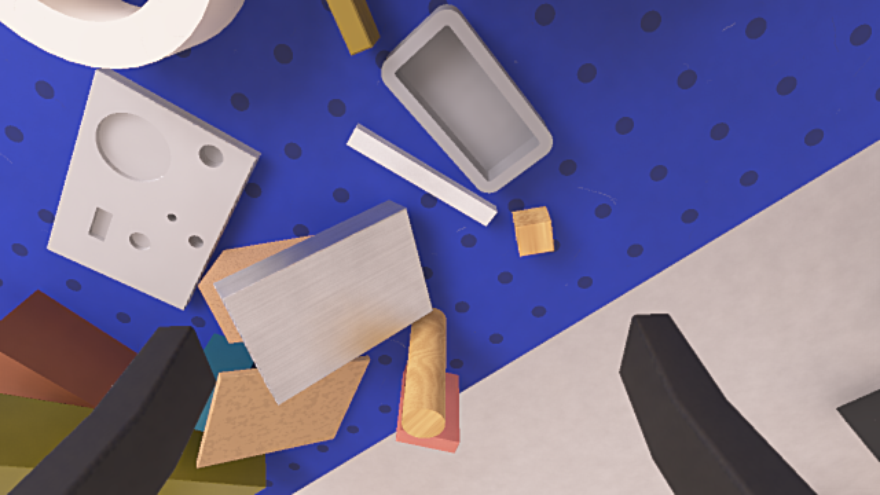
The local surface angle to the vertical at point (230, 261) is 0 degrees.
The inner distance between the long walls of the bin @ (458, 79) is 35 millimetres.
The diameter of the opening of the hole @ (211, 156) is 14 millimetres.
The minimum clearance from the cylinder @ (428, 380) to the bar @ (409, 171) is 77 millimetres.
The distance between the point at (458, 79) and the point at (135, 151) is 190 millimetres.
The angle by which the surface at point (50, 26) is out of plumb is 90 degrees.
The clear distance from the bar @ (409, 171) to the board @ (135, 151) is 53 millimetres.
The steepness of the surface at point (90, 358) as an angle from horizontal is 90 degrees.
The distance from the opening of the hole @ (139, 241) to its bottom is 4 millimetres.
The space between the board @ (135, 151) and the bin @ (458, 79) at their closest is 90 millimetres.
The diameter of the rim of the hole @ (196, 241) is 9 millimetres.
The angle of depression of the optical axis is 59 degrees.
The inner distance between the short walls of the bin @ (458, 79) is 77 millimetres.
